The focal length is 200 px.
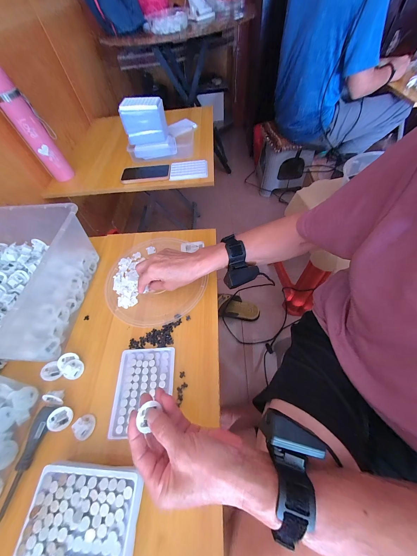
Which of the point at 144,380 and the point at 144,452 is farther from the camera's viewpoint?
the point at 144,380

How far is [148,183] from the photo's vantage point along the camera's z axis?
0.630 m

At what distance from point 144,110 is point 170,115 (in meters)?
0.362

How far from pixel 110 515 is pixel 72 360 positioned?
0.716ft

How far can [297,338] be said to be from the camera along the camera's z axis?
390mm

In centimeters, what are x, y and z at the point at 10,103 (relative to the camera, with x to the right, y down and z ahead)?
(-47.0, -41.4, 47.4)

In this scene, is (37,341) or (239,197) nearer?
(37,341)

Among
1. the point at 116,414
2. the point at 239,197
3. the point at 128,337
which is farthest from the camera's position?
the point at 239,197

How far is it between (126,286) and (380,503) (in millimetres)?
466

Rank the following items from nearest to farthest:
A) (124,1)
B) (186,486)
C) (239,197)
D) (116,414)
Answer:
(186,486)
(116,414)
(124,1)
(239,197)

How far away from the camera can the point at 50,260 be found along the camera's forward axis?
16.37 inches

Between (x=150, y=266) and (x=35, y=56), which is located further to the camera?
(x=35, y=56)

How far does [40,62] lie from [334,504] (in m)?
1.112

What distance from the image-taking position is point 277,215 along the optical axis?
1.230 metres

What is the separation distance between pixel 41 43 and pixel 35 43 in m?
0.019

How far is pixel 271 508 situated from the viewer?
0.186 metres

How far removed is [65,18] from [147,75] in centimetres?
54.2

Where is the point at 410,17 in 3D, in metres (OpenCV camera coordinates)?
(0.807, -1.041, 0.797)

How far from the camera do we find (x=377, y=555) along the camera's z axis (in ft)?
0.570

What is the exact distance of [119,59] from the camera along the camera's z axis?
0.953 m

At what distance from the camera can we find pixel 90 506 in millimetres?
236

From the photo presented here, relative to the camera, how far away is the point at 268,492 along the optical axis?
0.192m

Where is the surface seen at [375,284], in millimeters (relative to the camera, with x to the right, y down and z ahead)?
(205, 8, 245)
